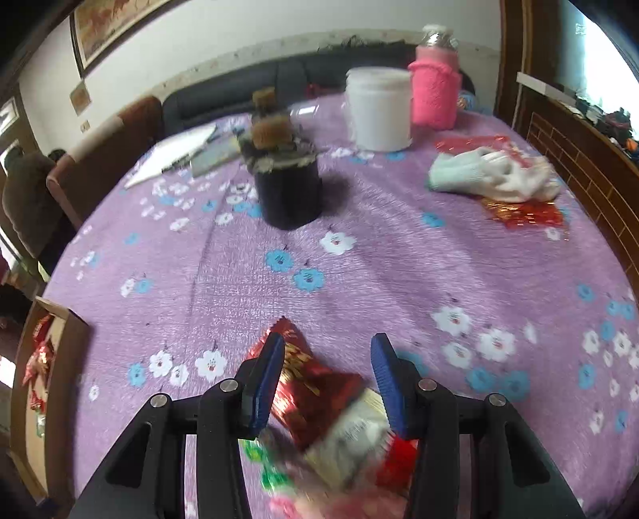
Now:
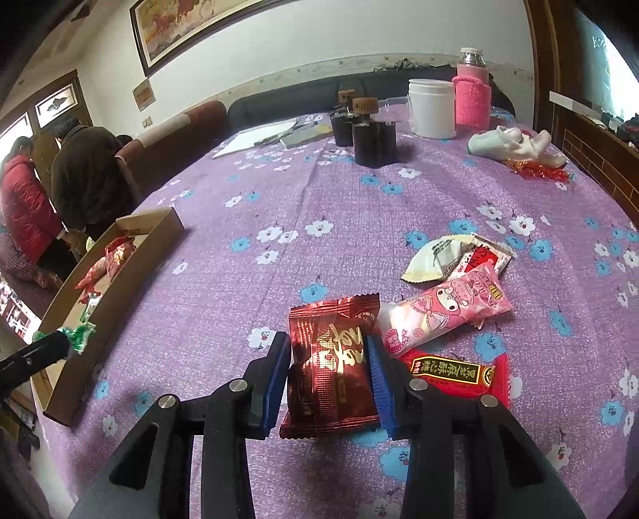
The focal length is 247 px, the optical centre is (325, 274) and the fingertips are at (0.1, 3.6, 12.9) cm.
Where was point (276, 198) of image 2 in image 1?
[166, 293]
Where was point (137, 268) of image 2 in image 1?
[60, 392]
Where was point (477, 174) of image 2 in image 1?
[442, 245]
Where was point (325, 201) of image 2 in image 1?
[218, 307]
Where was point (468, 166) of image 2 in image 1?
[429, 228]
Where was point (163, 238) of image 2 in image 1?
[70, 349]
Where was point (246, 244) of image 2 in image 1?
[141, 376]
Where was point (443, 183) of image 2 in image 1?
[386, 264]
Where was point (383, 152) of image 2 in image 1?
[298, 205]
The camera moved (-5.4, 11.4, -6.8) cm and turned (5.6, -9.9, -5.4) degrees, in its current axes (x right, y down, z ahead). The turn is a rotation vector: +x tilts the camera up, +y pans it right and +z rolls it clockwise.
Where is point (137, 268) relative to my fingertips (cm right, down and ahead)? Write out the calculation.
Match in image 1: (60, 392)
Lens distortion: too large to triangulate
Depth by eye: about 21.4 cm
Right of the camera: about -20.8 cm
Down from the camera: about -0.7 cm
From the fingertips = (right, down, depth) - fingertips = (-20.8, -0.7, 21.4) - (0.1, 3.6, 12.9) = (-20.9, -4.3, 8.5) cm
Is that point where the fingertips would close? no
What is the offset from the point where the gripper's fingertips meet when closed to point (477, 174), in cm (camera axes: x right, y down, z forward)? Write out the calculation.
Match in image 1: (442, 245)
Lens distortion: too large to triangulate
Depth by eye: about 22.9 cm
Right of the camera: about 17.6 cm
Down from the camera: about -11.7 cm
From the fingertips = (right, down, depth) - fingertips = (17.6, -11.7, 22.9) - (0.1, 3.6, 12.9) = (17.5, -15.3, 10.0) cm
Is that point where the fingertips would close? no
